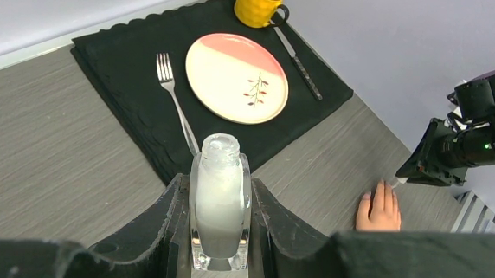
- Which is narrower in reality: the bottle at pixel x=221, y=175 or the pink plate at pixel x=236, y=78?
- The bottle.
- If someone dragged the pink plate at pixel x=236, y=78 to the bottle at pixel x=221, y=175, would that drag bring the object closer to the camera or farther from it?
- Closer.
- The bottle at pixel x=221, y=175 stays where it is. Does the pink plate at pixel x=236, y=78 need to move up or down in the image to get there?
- Down.
